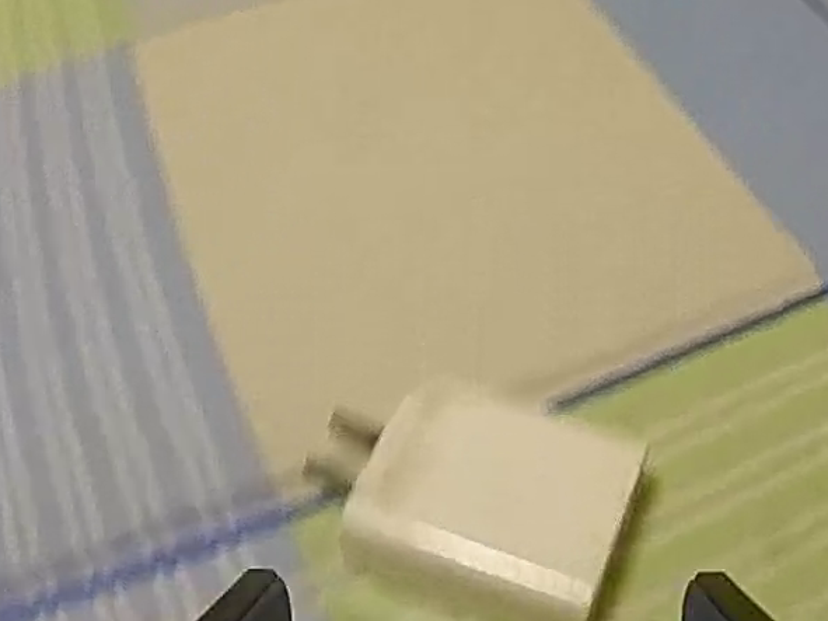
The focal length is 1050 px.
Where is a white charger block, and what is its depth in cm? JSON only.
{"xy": [495, 508], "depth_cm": 19.5}
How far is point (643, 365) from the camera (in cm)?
24.5
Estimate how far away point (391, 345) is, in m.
0.25
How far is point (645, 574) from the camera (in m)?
0.21
